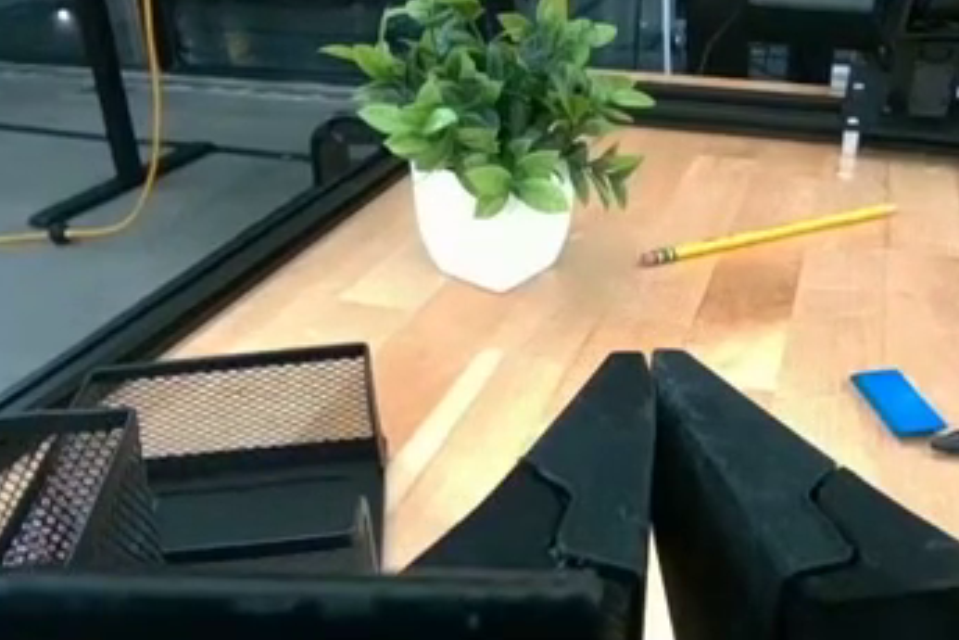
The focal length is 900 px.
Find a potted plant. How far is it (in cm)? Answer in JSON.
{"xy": [487, 107], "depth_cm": 45.6}
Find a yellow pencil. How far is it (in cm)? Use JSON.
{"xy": [876, 212], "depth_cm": 58.9}
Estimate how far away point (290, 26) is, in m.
3.768
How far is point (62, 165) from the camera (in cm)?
327.7
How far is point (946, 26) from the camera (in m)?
0.655
